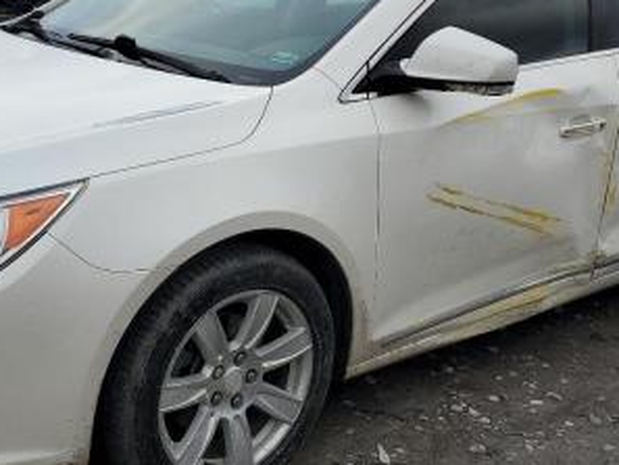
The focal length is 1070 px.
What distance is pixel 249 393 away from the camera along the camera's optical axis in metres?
2.98

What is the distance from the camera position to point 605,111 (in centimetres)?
381

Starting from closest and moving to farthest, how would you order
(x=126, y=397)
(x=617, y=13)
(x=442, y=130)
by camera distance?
(x=126, y=397) < (x=442, y=130) < (x=617, y=13)

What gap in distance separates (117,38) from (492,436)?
1.79 meters

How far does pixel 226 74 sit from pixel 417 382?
4.73 ft

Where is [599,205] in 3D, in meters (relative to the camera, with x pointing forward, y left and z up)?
(3.90, -1.04, 0.10)

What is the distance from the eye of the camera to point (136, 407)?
2670 mm

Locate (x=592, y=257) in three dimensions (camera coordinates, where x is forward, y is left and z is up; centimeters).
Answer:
(398, -104, -9)

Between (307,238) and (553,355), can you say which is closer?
(307,238)

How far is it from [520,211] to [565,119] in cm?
37

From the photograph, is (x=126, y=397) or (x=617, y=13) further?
(x=617, y=13)

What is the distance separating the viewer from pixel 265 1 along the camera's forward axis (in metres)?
3.50

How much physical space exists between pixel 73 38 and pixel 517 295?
5.78ft

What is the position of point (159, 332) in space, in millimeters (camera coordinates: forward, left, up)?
(2653, 376, -250)

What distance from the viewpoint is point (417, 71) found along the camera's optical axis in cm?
306

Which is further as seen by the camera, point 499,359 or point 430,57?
point 499,359

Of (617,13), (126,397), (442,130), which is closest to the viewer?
(126,397)

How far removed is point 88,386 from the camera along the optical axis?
2.57 meters

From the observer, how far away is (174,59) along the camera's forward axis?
3.24m

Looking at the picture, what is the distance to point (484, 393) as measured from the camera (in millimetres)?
3865

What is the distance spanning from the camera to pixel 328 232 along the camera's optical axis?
300 cm

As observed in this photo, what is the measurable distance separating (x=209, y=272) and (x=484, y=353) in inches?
69.8

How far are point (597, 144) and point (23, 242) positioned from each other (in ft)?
7.17
